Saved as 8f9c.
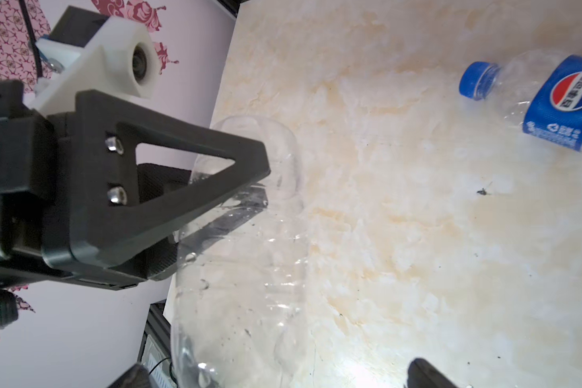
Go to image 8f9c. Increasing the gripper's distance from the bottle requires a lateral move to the left.
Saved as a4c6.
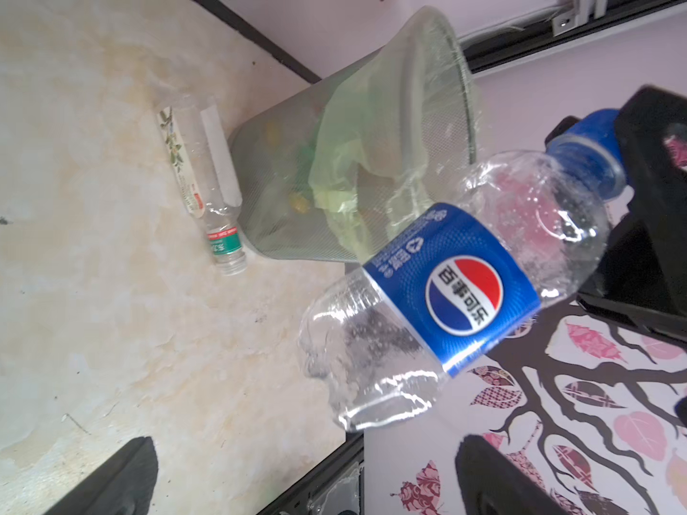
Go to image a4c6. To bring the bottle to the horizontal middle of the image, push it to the left.
